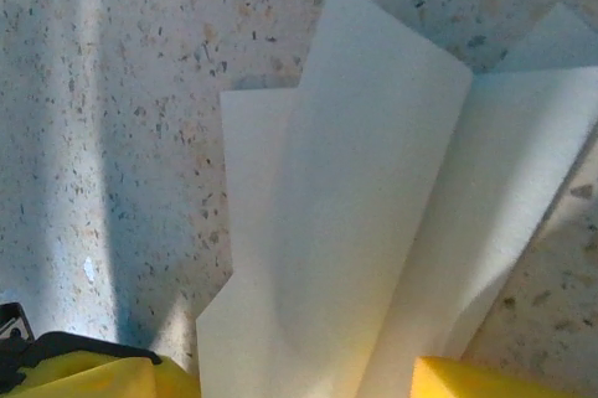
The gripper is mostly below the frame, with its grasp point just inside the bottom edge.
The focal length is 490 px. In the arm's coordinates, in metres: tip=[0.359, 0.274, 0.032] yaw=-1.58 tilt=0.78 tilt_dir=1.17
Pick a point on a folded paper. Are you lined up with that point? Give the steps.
Folded paper: pixel (374, 259)
Where the gripper would land if lowered straight down: (336, 348)
Gap right in the picture: about 0.009 m
Gap up in the picture: about 0.022 m
Picture right, in the arm's axes = (cos(yaw), sin(yaw)) = (cos(-1.58), sin(-1.58)) = (-0.009, -1.000)
Picture up, in the arm's axes = (-sin(yaw), cos(yaw)) = (1.000, -0.009)
Move = gap right * picture right + gap up * picture up = 0.009 * (-0.009, -1.000) + 0.022 * (1.000, -0.009) = (0.022, -0.009) m
Goal = tip + move = (0.359, 0.274) + (0.022, -0.009) = (0.381, 0.265) m
Length of the move = sqrt(0.022^2 + (-0.009)^2) = 0.024 m
Lined up (within 0.02 m)? 0.024 >= 0.02, so no
